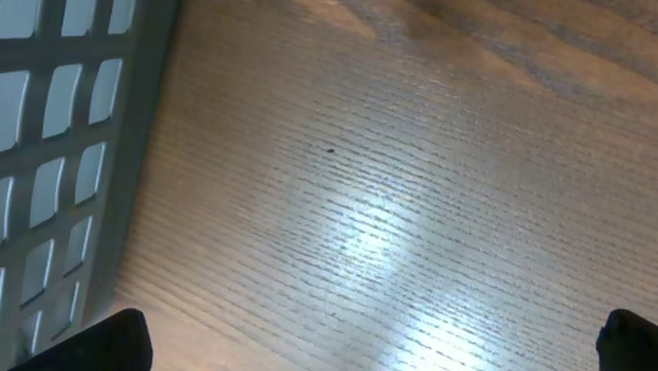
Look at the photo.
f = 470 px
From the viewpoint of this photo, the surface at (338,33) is 0.205 meters away.
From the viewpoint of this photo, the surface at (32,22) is 0.138 meters away.
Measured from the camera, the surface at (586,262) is 0.199 meters away.
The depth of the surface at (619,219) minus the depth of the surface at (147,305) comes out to -0.096 meters.
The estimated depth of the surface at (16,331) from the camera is 0.197 meters.
